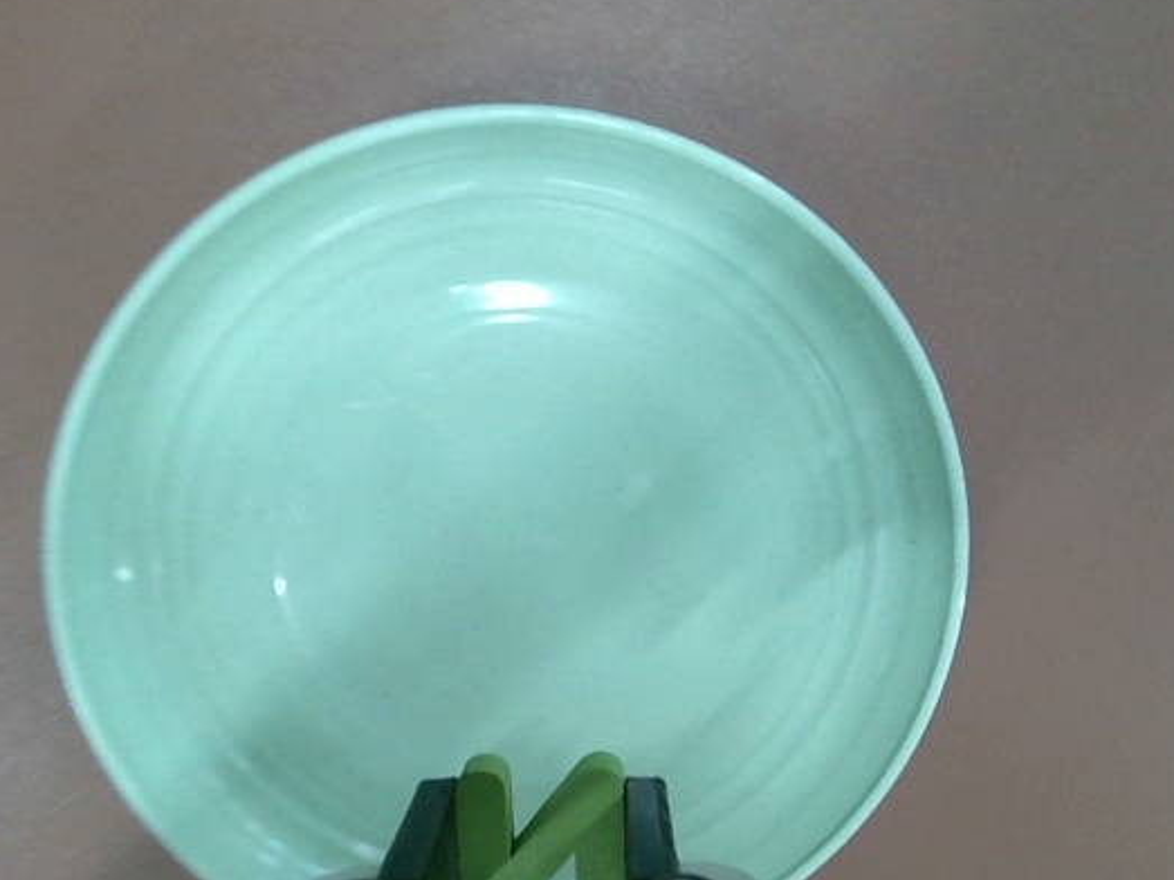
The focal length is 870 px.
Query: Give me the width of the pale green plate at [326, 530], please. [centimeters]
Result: 19.3 cm
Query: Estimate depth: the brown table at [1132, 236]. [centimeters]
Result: 20.5 cm
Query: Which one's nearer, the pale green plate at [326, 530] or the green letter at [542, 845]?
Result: the green letter
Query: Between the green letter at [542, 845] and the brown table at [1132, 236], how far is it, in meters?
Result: 0.192 m
